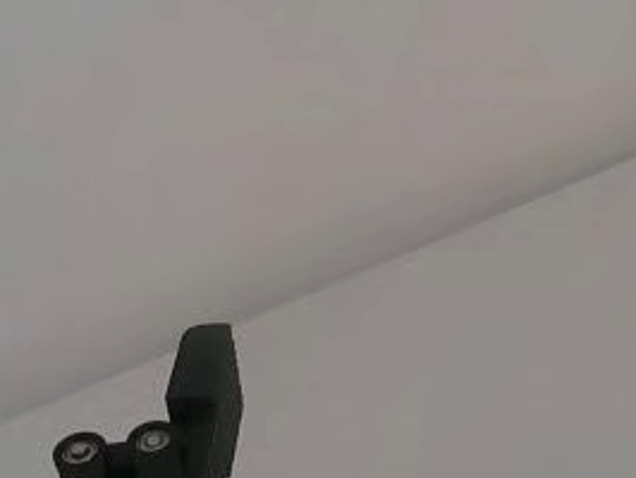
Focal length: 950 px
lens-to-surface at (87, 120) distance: 39.5 centimetres.
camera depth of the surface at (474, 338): 37.2 centimetres.
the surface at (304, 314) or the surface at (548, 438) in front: The surface at (548, 438).
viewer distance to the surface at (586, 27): 45.3 centimetres.
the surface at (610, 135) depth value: 47.1 centimetres.
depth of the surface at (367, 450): 33.4 centimetres.
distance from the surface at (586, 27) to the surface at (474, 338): 17.8 centimetres.
